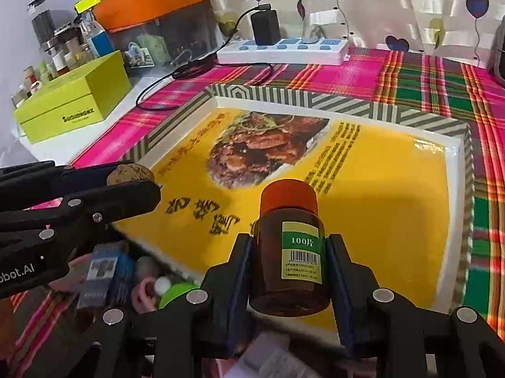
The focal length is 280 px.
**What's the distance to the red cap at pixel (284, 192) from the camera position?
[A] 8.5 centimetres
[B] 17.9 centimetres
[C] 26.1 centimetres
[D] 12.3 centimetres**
[D]

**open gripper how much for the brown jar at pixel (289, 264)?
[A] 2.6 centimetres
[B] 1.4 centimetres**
[A]

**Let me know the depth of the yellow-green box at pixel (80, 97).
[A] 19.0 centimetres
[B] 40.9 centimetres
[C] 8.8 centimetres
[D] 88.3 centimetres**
[B]

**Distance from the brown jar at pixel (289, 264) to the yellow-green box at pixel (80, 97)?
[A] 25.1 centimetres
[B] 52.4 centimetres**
[B]

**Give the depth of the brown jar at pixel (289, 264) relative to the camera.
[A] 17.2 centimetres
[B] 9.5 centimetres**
[B]

